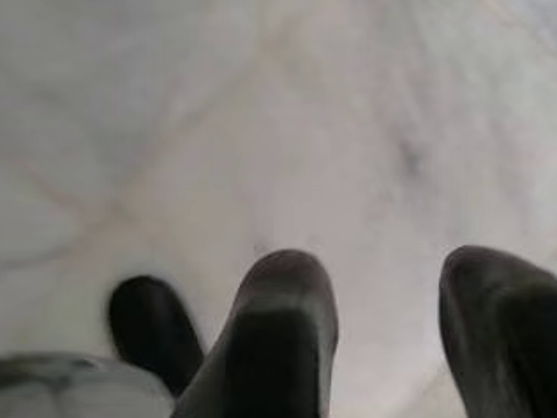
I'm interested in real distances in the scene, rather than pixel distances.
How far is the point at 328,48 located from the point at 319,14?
33 mm

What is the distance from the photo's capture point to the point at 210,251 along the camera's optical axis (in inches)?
26.52

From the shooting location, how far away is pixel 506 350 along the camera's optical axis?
0.234 feet

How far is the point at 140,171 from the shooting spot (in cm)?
67.4

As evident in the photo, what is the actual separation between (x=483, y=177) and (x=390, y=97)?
11.9cm

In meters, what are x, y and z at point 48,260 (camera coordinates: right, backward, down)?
(-0.213, -0.670, 0.048)

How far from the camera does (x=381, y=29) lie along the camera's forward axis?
685 mm

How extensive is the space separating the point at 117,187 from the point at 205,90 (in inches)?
4.83

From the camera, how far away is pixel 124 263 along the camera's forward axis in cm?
67.1

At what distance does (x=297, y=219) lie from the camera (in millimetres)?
678

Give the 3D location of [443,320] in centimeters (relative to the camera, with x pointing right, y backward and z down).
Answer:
(2.3, -9.7, 1.5)

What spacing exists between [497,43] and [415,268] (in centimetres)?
23.4

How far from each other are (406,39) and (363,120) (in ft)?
0.292

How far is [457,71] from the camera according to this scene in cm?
68.6

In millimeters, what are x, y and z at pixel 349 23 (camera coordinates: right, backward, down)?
(68, -684, -177)

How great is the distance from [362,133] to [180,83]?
0.583 ft

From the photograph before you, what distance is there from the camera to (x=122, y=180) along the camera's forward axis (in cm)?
67.3

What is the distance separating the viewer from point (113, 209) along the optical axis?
26.46 inches
